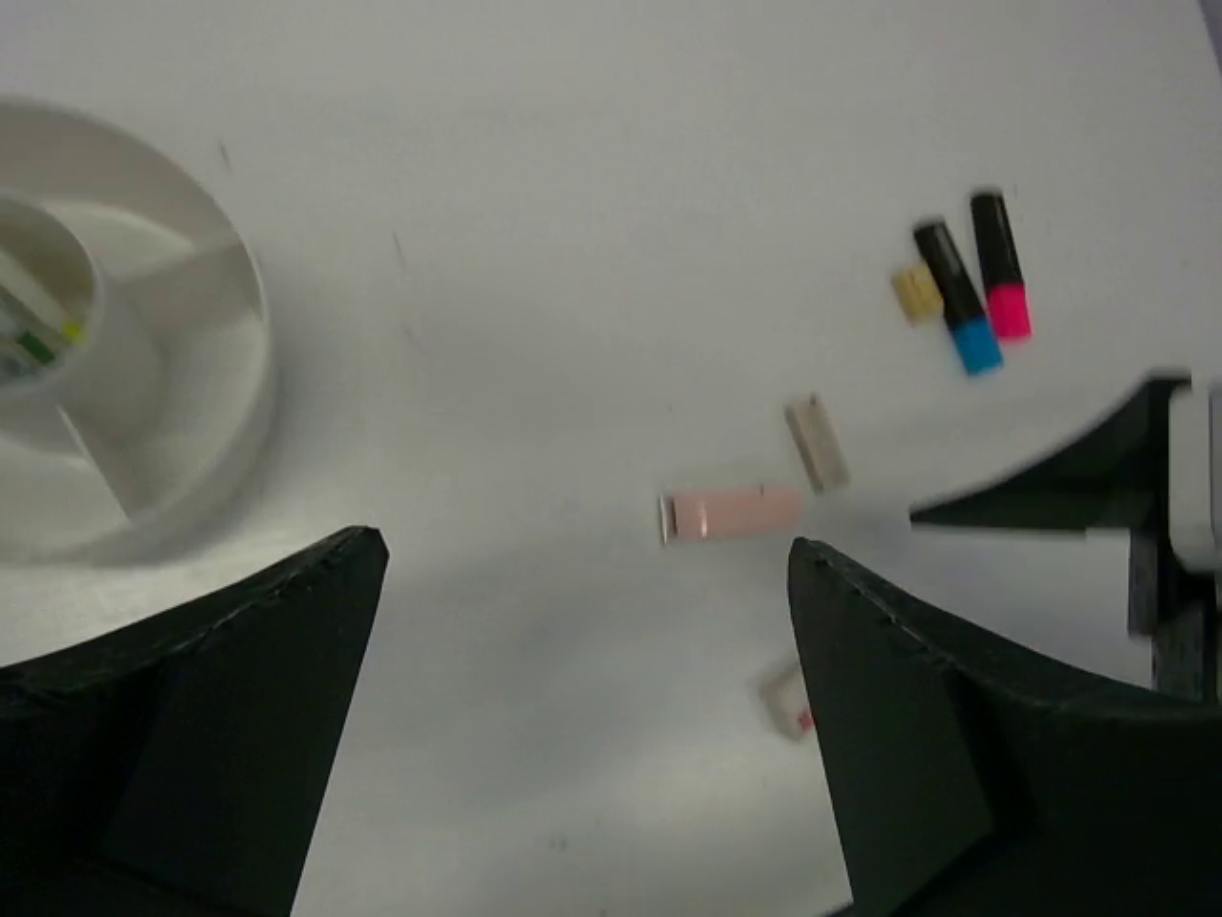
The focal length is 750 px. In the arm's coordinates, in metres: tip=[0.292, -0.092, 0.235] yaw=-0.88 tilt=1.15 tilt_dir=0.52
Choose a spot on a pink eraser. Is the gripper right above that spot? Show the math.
Pink eraser: pixel (697, 514)
Spot straight below the gripper: (434, 601)
Offset right in the picture ≈ 0.121 m
Offset up in the picture ≈ 0.045 m
Picture right, in the arm's axes = (cos(yaw), sin(yaw)) = (cos(-0.88), sin(-0.88)) = (0.637, -0.771)
Picture up, in the arm's axes = (-sin(yaw), cos(yaw)) = (0.771, 0.637)
Move = offset right × picture right + offset up × picture up = 0.121 × (0.637, -0.771) + 0.045 × (0.771, 0.637) = (0.112, -0.065) m
Goal = tip + move = (0.292, -0.092) + (0.112, -0.065) = (0.404, -0.157) m
Distance to move = √(0.112² + (-0.065)²) = 0.129 m
Lined up (within 0.02 m)? 0.129 ≥ 0.02, so no
